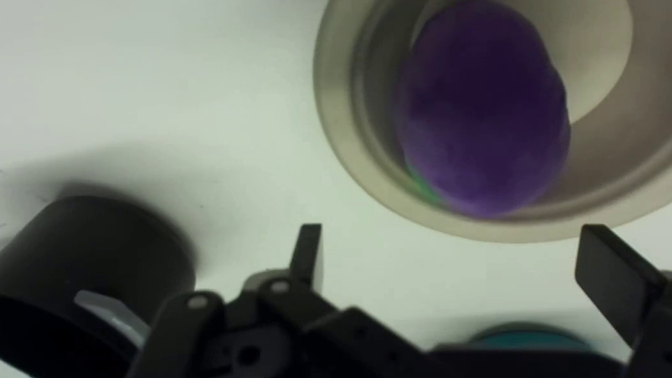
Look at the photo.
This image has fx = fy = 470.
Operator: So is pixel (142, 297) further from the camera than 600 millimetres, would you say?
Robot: No
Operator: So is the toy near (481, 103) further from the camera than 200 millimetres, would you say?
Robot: No
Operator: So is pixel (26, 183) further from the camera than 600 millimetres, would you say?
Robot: No
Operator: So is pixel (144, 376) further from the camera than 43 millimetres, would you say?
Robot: Yes
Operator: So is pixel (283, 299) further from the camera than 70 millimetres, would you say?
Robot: Yes
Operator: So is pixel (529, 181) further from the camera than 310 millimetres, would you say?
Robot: No
